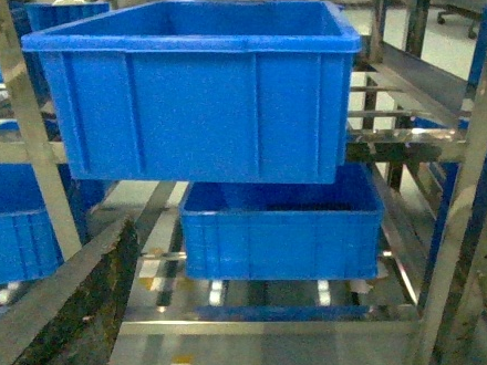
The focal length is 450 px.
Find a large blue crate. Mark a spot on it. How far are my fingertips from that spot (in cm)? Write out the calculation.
Where the fingertips would meet: pixel (327, 232), depth: about 10.0 cm
Large blue crate: pixel (173, 90), depth: about 47.6 cm
Ahead = object depth - fingertip depth = 47.6 - 10.0 = 37.6 cm
Right of the fingertips: about -13.0 cm
Down from the fingertips: about -6.7 cm
Total distance = sqrt(ahead^2 + right^2 + down^2) = sqrt(37.6^2 + (-13.0)^2 + (-6.7)^2) = 40.3 cm
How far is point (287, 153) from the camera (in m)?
0.506
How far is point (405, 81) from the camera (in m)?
1.072
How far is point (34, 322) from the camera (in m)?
0.068
